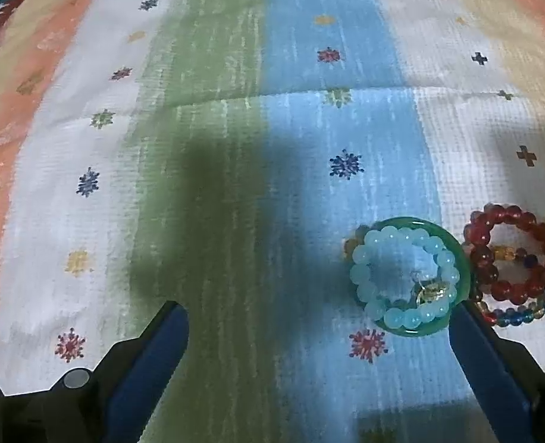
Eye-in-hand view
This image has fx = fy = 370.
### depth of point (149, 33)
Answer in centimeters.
approximately 31.6 cm

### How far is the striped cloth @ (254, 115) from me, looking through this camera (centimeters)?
approximately 26.1 cm

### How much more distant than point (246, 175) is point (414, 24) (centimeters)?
approximately 5.3 cm

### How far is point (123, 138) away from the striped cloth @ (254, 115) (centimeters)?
approximately 10.3 cm

